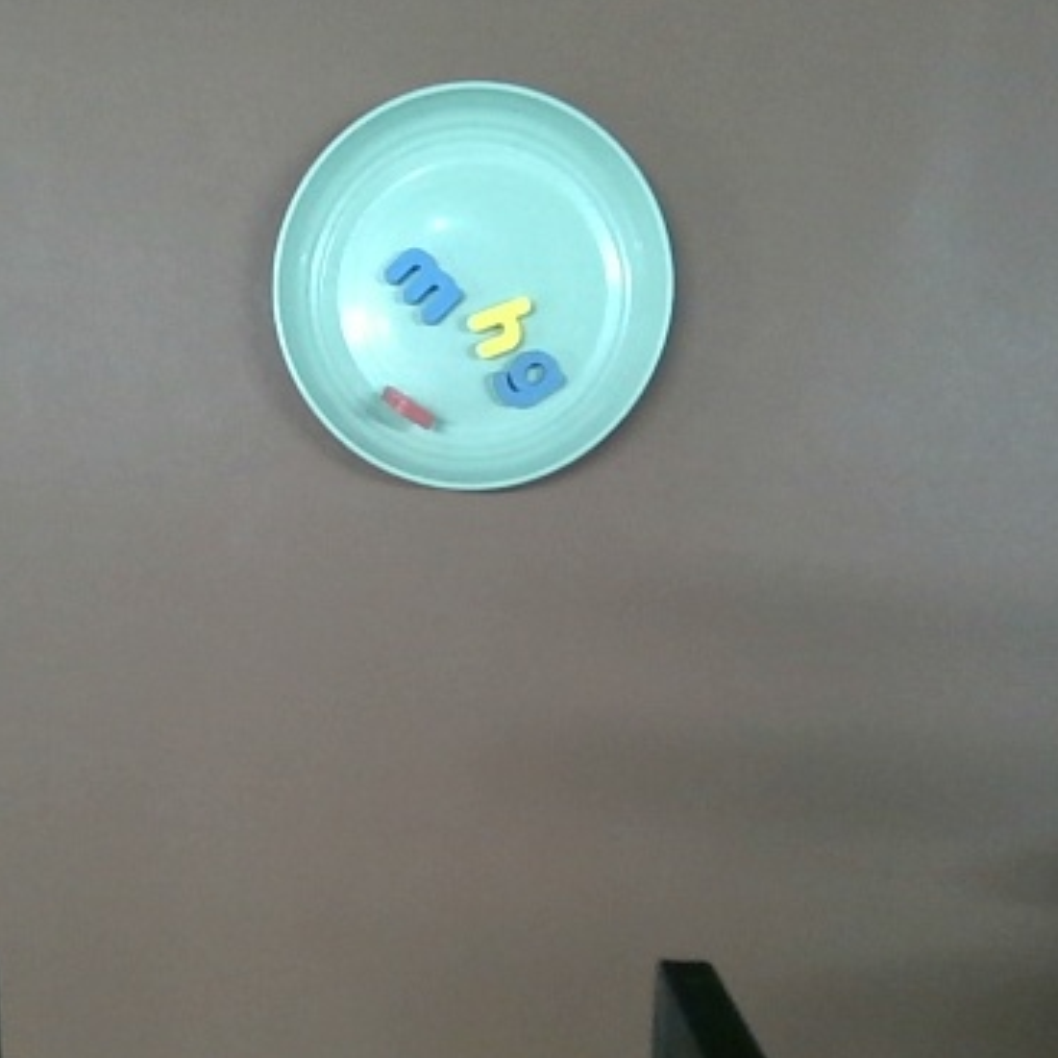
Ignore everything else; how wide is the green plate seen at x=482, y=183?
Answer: approximately 19.9 centimeters
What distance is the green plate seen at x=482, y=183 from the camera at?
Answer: approximately 57.0 centimeters
